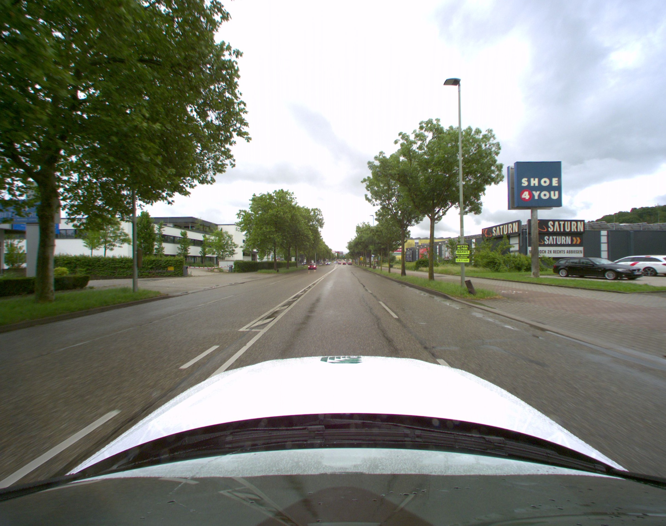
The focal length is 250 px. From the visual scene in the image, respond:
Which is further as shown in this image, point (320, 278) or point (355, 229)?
point (355, 229)

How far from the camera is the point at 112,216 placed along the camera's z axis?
42.6ft

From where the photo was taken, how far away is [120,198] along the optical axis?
1204cm

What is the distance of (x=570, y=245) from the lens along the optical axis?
30.8 meters

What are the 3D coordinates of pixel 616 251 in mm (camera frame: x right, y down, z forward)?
(35773, -1221, 31969)

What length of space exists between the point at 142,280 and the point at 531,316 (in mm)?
25670

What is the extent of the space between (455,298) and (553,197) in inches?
489

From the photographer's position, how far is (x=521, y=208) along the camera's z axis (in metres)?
17.4

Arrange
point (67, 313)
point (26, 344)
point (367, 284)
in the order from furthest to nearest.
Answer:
1. point (367, 284)
2. point (67, 313)
3. point (26, 344)

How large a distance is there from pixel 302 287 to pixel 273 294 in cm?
298

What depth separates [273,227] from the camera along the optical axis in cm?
3460

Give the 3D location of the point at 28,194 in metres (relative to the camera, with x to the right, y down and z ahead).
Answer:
(-13.35, -2.86, 10.75)

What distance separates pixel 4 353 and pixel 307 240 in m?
34.6

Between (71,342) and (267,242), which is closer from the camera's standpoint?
(71,342)

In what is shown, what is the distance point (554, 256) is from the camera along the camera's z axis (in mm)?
26305

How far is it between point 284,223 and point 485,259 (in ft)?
85.7

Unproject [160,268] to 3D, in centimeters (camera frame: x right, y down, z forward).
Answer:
(-1777, 72, 2494)

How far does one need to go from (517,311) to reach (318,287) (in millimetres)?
9865

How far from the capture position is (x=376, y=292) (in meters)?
12.7

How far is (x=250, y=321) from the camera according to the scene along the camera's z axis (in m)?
6.48

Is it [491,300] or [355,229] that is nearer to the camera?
[491,300]

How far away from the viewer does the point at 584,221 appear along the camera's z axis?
3078 centimetres

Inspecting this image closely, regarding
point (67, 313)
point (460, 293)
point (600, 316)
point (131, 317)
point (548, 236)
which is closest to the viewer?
point (600, 316)
